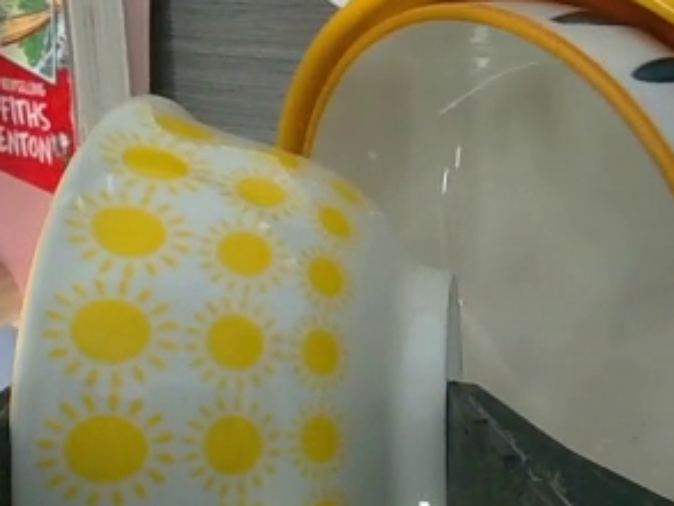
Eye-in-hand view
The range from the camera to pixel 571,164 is 5.9 inches.
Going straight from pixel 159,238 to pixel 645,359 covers 3.2 inches.
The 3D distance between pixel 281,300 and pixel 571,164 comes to 2.3 inches.
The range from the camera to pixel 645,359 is 5.8 inches.
